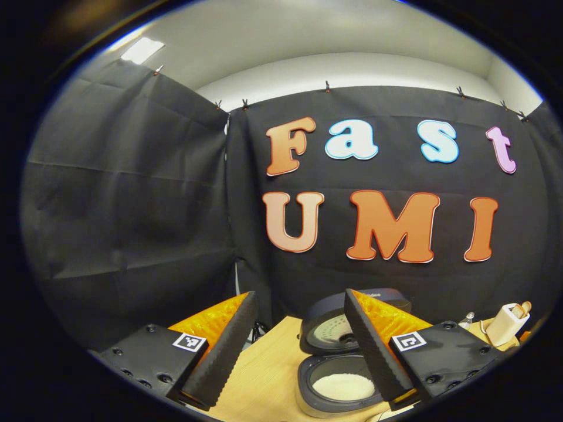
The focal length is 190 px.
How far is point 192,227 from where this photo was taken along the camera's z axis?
0.818 meters

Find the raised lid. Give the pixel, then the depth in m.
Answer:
(326, 331), 0.290 m

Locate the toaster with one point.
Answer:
(504,325)

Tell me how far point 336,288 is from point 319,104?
3.372ft

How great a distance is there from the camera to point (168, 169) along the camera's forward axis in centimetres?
71.0

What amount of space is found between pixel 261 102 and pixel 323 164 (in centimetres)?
64.6

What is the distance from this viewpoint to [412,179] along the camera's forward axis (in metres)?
0.595

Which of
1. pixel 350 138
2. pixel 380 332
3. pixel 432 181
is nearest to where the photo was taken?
pixel 380 332

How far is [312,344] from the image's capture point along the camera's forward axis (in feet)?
0.971

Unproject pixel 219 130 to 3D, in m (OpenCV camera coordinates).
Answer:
(-0.396, -0.558, 1.020)

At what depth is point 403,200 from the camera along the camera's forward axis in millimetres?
611

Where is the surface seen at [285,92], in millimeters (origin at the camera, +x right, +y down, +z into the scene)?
(3, -822, 932)

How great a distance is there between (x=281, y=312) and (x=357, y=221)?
793mm

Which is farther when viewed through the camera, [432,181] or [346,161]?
[346,161]

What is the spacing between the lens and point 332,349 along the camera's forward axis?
0.992 feet

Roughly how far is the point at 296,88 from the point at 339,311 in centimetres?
120.6

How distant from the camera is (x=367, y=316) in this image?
94 mm

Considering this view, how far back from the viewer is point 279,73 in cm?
95.3

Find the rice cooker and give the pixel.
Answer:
(335,387)

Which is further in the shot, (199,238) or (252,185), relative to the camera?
(252,185)
